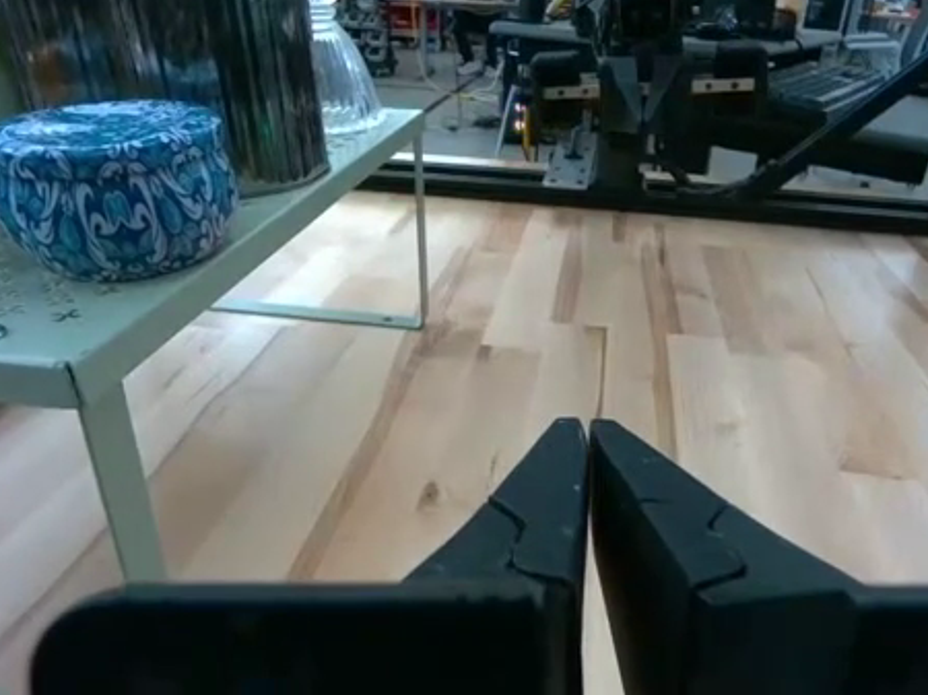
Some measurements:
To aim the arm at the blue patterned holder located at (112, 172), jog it 5.0 inches to the left and 1.3 inches up.
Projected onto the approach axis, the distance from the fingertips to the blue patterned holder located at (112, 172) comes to 3.6 inches.
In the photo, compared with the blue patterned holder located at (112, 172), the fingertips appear lower.
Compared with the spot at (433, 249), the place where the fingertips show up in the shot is lower.
